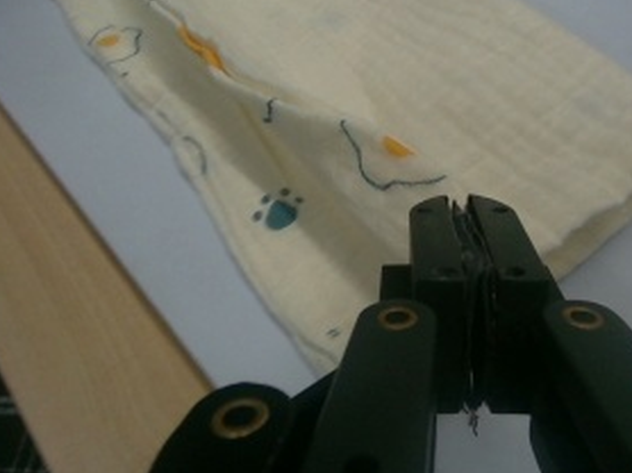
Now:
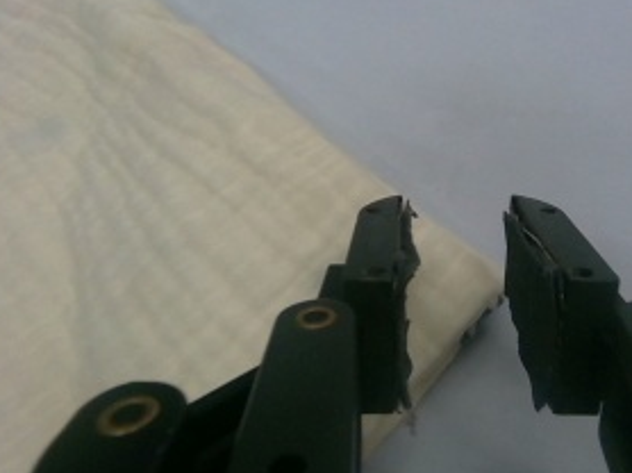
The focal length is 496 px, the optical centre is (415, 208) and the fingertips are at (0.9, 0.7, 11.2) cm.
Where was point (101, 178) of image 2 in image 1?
[387, 48]
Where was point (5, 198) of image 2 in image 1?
[312, 59]
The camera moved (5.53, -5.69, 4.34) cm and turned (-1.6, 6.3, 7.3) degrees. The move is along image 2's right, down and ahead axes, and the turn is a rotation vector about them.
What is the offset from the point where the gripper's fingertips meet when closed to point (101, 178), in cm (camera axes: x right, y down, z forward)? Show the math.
Same point in image 1: (387, 48)
Lens distortion: small
Without the rotation = (387, 48) rotated by (1.6, -6.3, -7.3) degrees = (310, 39)
Disparity in x = 310 - 101 = 209 px
Pixels from centre = 310 - 415 = -105 px
Depth = (focal length * move right - pixels from centre * move ahead) / disparity = (496 * 5.53 - (-105) * 4.34) / 209 = (2742.88 - (-455.7)) / 209 = 3198.58 / 209 = 15.3 cm
Right of the camera = (x - centre x) * depth / focal length = (101 - 415) * 15.3 / 496 = -9.7 cm
Down from the camera = (y - centre y) * depth / focal length = (178 - 208) * 15.3 / 496 = -0.9 cm
From the fingertips = (right, down, depth) - fingertips = (-9.7, -0.9, 15.3) - (0.9, 0.7, 11.2) = (-10.6, -1.6, 4.1) cm
Is that point where the fingertips would close? no
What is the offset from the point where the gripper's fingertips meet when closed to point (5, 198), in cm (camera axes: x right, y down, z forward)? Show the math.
Same point in image 1: (312, 59)
Lens distortion: small
Without the rotation = (312, 59) rotated by (1.6, -6.3, -7.3) degrees = (232, 57)
Disparity in x = 232 - 5 = 227 px
Pixels from centre = 232 - 415 = -183 px
Depth = (focal length * move right - pixels from centre * move ahead) / disparity = (496 * 5.53 - (-183) * 4.34) / 227 = (2742.88 - (-794.22)) / 227 = 3537.1 / 227 = 15.6 cm
Right of the camera = (x - centre x) * depth / focal length = (5 - 415) * 15.6 / 496 = -12.9 cm
Down from the camera = (y - centre y) * depth / focal length = (198 - 208) * 15.6 / 496 = -0.3 cm
From the fingertips = (right, down, depth) - fingertips = (-12.9, -0.3, 15.6) - (0.9, 0.7, 11.2) = (-13.8, -1.0, 4.4) cm
Is that point where the fingertips would close? no
